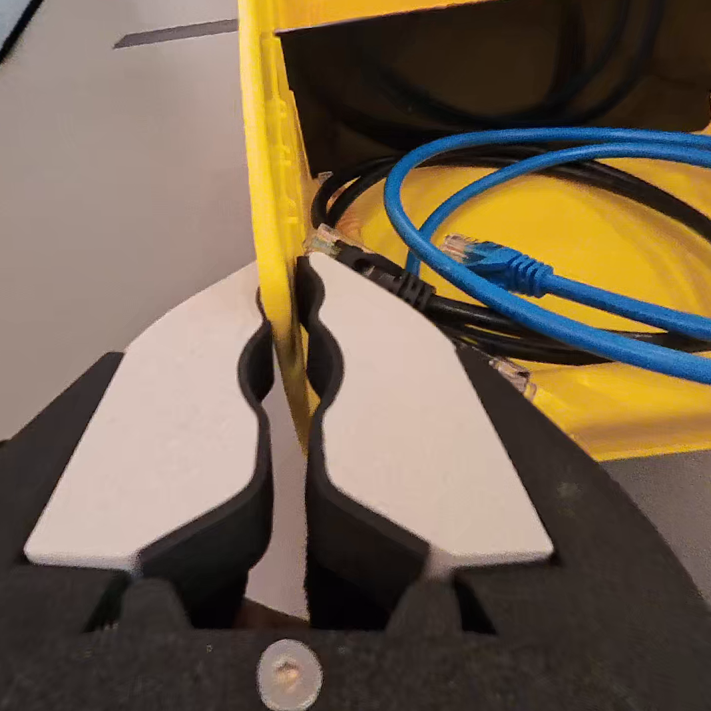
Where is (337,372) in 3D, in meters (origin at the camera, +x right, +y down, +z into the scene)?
(-0.004, 0.002, 0.092)

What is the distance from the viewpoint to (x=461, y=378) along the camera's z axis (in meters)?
0.092

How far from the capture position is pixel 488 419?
0.085 metres

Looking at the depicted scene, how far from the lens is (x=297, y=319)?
0.123 meters

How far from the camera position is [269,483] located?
7.5 cm

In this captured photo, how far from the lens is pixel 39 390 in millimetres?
270

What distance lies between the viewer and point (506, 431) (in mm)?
83

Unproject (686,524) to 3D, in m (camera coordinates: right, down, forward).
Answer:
(0.120, 0.060, 0.222)

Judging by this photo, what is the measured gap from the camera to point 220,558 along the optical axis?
7.1cm

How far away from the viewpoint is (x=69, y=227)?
0.335 m

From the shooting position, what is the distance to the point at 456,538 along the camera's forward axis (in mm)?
69
